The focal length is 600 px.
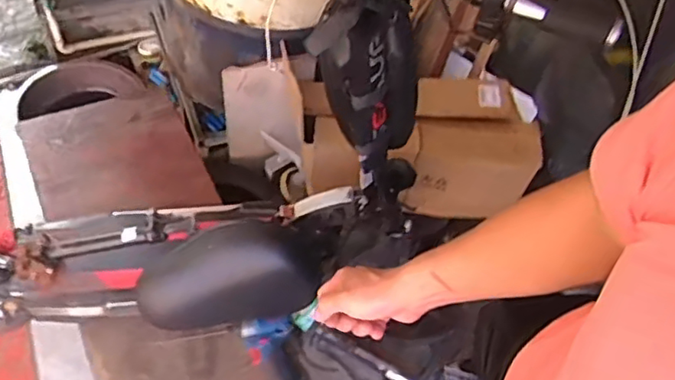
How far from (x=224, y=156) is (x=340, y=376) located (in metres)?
0.67

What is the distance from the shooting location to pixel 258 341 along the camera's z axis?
1101 mm

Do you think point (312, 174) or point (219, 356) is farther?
point (312, 174)

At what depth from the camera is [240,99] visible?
149.1cm

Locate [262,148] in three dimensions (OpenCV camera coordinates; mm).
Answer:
(-205, -115, 1639)

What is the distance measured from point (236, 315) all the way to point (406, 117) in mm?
427

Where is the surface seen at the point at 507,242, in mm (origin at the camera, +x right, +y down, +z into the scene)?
(162, 50, 568)

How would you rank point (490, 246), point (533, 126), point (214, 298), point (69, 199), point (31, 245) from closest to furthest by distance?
point (490, 246), point (214, 298), point (31, 245), point (69, 199), point (533, 126)

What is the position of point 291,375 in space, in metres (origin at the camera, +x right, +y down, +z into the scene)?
(-0.084, 0.341, 1.098)

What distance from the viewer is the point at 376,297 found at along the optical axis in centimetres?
65.0

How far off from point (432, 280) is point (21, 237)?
2.788 feet

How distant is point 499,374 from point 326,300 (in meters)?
0.20

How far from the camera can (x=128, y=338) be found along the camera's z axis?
111.7 centimetres

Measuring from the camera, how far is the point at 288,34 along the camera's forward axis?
138.9cm

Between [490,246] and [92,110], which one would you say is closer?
[490,246]

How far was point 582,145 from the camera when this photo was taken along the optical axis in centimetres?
170.1

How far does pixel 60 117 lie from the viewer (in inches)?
52.71

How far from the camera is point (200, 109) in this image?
173.1cm

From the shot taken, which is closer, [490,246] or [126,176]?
[490,246]

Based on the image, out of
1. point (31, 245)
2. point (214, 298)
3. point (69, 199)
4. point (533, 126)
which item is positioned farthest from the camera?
point (533, 126)

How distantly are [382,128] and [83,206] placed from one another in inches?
30.34

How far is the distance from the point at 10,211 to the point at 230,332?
87.3 cm

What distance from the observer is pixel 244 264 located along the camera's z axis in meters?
0.92
